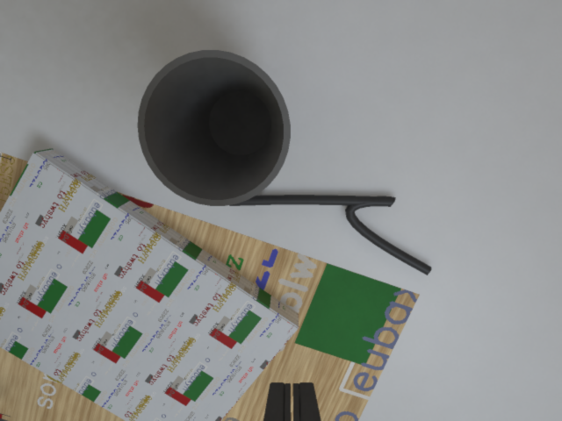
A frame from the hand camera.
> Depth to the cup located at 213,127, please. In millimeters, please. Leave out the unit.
262
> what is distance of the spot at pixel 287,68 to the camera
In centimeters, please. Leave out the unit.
25.5
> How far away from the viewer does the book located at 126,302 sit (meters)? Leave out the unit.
0.278
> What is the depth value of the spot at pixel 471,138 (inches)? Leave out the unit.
10.4
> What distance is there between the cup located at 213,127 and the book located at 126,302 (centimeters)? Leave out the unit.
13.7
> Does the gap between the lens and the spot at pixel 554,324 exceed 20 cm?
yes
